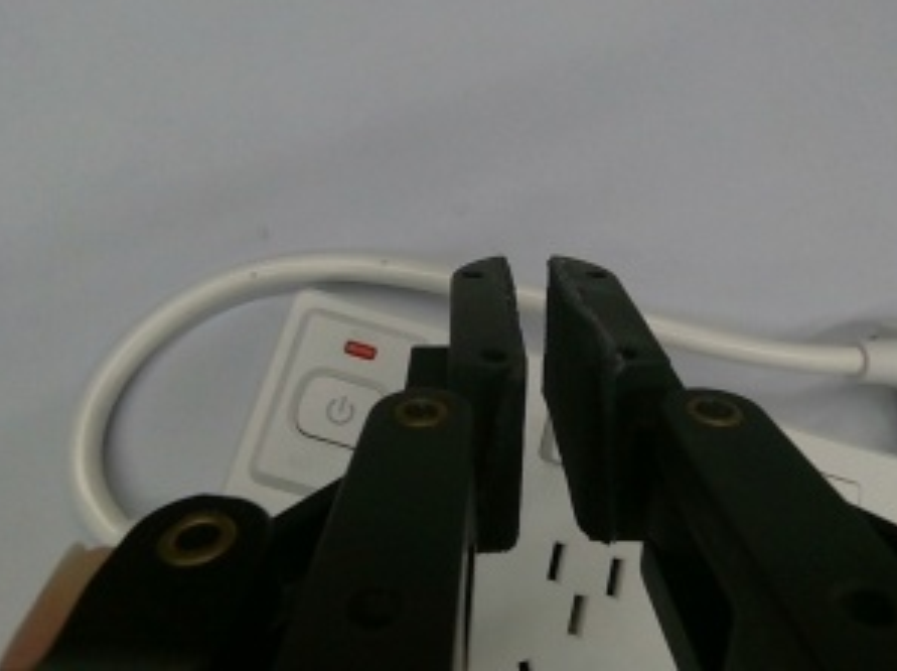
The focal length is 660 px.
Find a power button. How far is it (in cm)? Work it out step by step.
Pixel: (339, 400)
Endpoints: (328, 438), (345, 380)
Apparent size = sqrt((345 - 328)^2 + (438 - 380)^2) = 60 px
Real size ≈ 1.3 cm
Depth = focal length * real size / apparent size = 660 * 1.3 / 60 = 14.3 cm
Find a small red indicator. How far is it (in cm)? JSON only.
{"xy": [360, 349], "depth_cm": 14.3}
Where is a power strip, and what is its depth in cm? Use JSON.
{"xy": [566, 618], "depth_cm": 13.2}
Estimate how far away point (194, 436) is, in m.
0.159
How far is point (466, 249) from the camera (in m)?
0.180
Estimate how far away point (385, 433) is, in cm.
6.9
